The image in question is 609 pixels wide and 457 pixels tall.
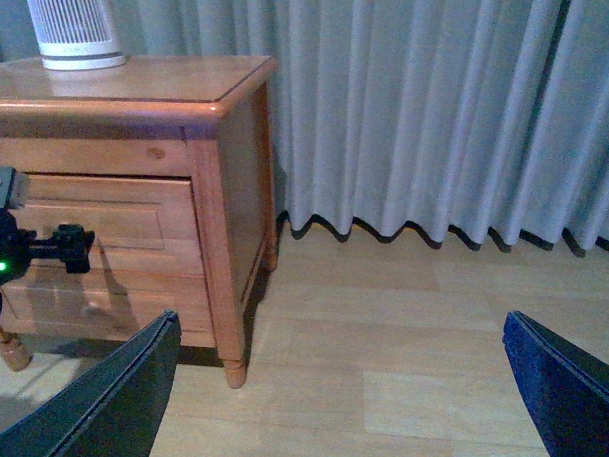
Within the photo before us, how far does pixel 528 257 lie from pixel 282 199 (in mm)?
687

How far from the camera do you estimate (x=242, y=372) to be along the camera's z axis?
0.680 m

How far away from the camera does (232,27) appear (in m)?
0.899

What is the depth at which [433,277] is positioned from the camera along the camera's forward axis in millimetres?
994

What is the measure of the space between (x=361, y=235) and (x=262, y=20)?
60.7cm

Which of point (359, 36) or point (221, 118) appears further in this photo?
point (359, 36)

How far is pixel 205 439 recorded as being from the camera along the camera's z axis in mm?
615

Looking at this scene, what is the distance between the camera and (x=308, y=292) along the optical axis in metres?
0.936

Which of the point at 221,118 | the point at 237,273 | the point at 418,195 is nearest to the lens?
the point at 221,118

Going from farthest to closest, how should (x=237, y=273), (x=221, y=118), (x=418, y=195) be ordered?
(x=418, y=195) > (x=237, y=273) > (x=221, y=118)

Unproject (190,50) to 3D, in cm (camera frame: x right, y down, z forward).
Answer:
(-25.9, -40.4, 90.9)

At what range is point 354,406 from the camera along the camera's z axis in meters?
0.669

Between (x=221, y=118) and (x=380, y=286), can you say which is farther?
(x=380, y=286)

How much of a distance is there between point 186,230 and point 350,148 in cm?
59.0

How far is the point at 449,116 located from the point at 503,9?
233 millimetres

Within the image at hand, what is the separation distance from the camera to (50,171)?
0.494 m

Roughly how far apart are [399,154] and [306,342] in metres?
0.510

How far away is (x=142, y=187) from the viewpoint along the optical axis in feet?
1.581

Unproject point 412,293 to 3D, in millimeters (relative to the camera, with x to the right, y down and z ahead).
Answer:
(256, 154, 939)

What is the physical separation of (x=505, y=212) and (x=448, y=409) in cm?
59.1

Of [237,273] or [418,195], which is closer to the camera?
[237,273]

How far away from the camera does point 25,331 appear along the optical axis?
629 mm

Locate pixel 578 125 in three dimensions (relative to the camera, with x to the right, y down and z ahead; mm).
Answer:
(629, -236, 906)
